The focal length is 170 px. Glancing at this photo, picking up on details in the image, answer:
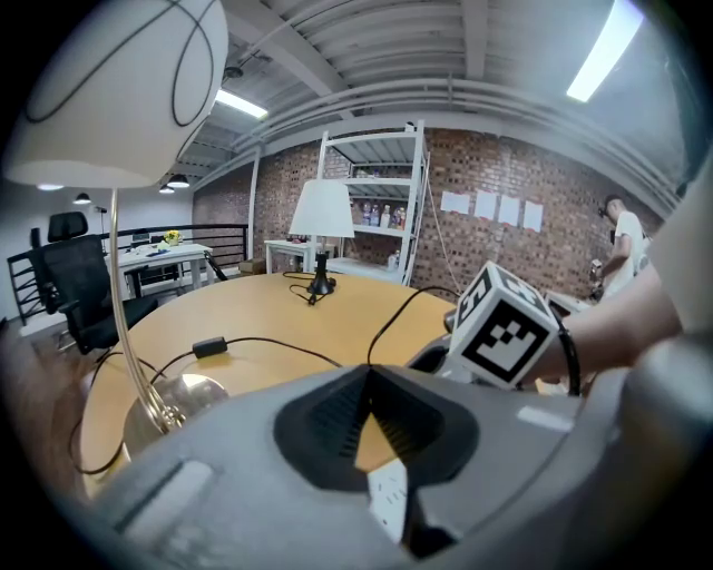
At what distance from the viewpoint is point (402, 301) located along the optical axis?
23.50 inches

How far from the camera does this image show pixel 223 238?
2.62 metres

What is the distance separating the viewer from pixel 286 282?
2.052 feet

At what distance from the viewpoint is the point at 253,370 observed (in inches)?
8.39

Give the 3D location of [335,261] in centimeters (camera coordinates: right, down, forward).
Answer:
(-29.5, -23.6, 188.0)

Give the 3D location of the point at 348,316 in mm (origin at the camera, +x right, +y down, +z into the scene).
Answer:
(-36, 92, 430)

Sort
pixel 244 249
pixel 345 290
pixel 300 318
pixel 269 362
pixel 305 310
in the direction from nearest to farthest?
pixel 269 362
pixel 300 318
pixel 305 310
pixel 345 290
pixel 244 249

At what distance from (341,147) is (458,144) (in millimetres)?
1263

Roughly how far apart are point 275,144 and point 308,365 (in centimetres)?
361.8

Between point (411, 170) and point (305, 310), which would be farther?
point (411, 170)

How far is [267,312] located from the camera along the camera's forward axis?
0.39 metres

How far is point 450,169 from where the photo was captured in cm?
147.1

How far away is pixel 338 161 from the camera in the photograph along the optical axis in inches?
76.48

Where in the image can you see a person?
[623,241]

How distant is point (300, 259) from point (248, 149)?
8.722ft

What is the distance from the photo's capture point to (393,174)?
1.72 m

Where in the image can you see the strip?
(390, 494)

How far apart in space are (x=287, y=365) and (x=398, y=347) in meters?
0.21

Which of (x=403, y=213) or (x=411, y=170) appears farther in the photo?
(x=411, y=170)
